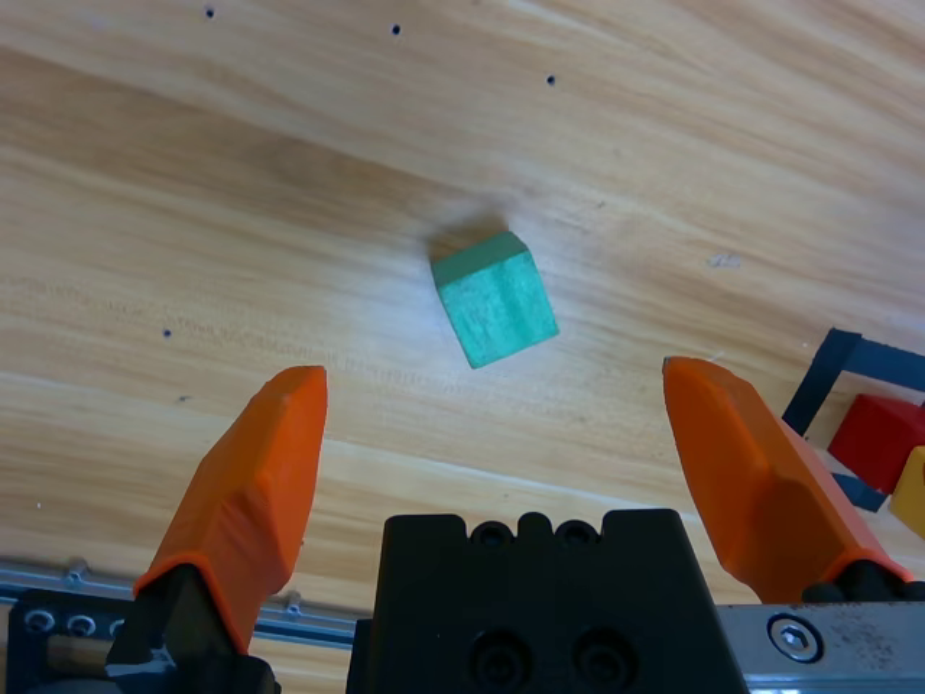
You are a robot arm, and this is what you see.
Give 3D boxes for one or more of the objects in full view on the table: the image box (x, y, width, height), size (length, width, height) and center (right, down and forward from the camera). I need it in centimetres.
green cube: [432, 231, 126, 138]; [4.2, 4.0, 4.1]; [1.2, -2.4, 25.2] cm

